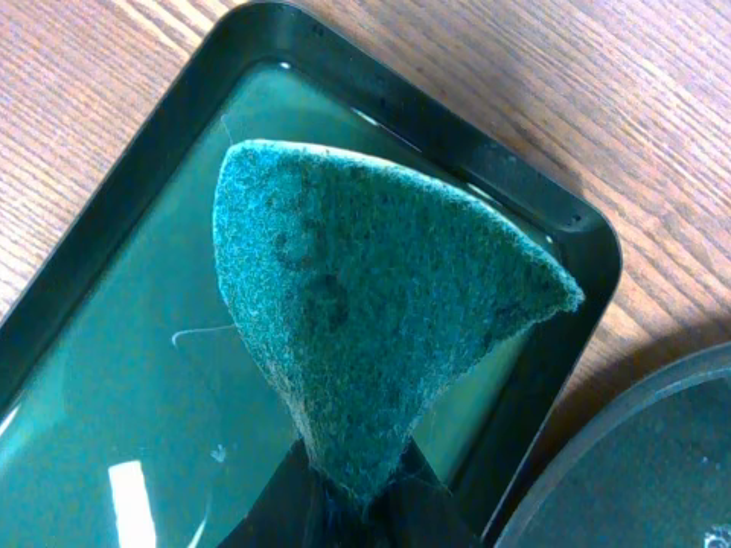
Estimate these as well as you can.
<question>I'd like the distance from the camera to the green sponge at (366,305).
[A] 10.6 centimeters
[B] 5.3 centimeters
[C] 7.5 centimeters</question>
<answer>C</answer>
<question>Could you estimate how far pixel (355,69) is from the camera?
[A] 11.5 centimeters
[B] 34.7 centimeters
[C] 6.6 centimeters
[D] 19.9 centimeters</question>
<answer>D</answer>
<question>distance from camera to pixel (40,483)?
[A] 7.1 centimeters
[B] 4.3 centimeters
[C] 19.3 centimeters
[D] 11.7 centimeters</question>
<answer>C</answer>
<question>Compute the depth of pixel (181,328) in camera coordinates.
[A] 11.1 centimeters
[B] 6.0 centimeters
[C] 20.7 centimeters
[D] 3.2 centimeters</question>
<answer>C</answer>
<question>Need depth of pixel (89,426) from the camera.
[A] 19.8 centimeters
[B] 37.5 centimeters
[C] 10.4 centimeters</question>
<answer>A</answer>
